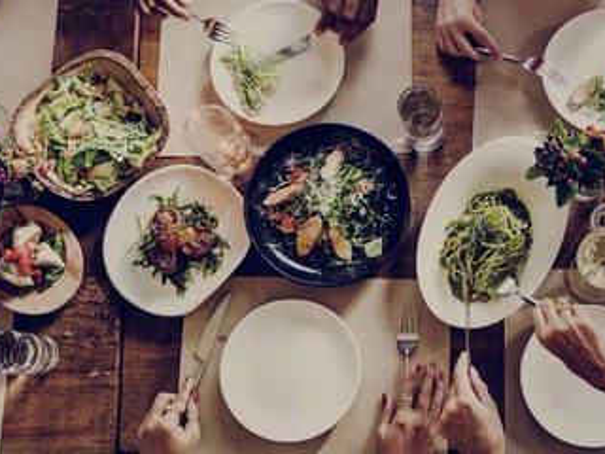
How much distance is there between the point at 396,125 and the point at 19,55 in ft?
3.50

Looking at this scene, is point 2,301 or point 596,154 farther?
point 2,301

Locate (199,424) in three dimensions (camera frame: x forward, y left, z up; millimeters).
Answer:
(2147, 260, -506)

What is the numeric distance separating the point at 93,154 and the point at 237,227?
1.36 feet

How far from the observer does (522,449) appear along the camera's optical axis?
6.66 ft

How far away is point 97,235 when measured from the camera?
2262 millimetres

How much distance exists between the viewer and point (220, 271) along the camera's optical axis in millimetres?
2150

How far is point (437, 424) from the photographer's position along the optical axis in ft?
6.67

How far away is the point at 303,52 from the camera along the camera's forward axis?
2.25 metres

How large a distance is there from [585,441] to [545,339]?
30 cm

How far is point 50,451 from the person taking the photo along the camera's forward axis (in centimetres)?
220

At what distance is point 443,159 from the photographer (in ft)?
7.15

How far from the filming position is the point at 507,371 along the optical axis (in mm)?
2077

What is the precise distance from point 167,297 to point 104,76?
2.01ft

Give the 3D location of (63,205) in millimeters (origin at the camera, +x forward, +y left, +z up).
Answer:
(2280, 631, 58)

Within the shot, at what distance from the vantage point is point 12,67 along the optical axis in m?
2.39

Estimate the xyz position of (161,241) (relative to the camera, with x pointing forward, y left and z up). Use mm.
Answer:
(2141, 353, -36)

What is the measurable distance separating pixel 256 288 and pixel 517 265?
684 mm

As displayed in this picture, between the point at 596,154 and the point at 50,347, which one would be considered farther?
the point at 50,347

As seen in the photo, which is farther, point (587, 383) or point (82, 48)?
point (82, 48)

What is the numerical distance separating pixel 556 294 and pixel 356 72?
807 mm
